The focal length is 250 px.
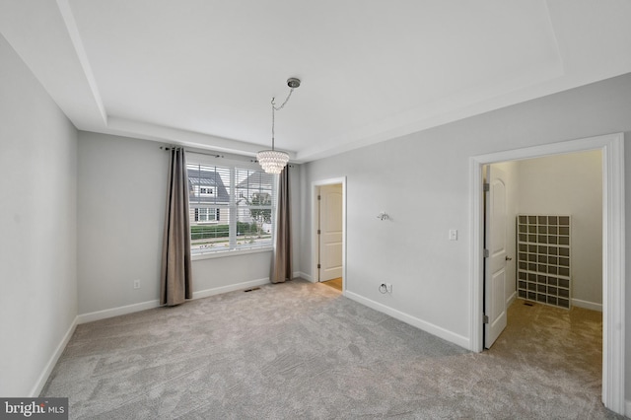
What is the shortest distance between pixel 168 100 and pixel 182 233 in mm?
2055

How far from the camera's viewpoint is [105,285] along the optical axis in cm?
348

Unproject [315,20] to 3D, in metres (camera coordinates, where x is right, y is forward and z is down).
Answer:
(0.00, 1.59, -1.21)

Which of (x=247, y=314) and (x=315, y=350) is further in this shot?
(x=247, y=314)

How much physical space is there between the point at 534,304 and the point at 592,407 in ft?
8.27

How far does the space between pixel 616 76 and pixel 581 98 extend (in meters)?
0.21

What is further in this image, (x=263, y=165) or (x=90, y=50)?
(x=263, y=165)

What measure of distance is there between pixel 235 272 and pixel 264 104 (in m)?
3.13

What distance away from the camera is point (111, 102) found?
2.77 m

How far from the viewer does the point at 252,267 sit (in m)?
4.88

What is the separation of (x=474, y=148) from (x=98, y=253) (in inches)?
193

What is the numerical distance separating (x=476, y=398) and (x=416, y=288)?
1346mm

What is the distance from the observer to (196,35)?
1.72 metres

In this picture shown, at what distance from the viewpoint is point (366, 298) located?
397 cm

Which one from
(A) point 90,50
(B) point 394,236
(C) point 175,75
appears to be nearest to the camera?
(A) point 90,50

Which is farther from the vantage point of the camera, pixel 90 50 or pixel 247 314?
pixel 247 314

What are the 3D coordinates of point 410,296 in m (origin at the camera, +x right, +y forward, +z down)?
(1.26, 3.31, 1.14)

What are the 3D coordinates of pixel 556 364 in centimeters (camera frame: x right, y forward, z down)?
(232, 240, 149)

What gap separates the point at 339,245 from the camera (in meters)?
5.57

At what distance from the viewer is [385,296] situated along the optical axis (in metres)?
3.66

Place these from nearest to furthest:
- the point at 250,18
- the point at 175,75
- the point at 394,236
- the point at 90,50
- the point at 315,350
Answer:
the point at 250,18 < the point at 90,50 < the point at 175,75 < the point at 315,350 < the point at 394,236

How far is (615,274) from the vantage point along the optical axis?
1.87 meters

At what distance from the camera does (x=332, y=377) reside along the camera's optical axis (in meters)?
2.27
